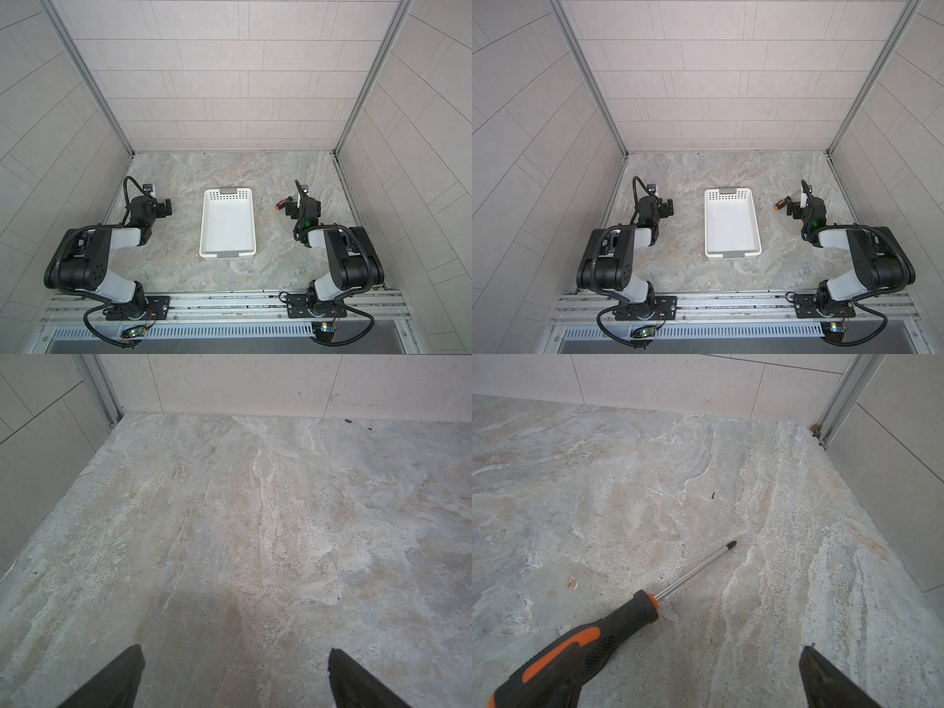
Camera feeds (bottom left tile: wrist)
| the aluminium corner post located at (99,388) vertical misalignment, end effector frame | up: 14.8 cm |
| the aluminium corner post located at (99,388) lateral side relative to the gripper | left |
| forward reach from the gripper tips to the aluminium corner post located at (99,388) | 34.6 cm |
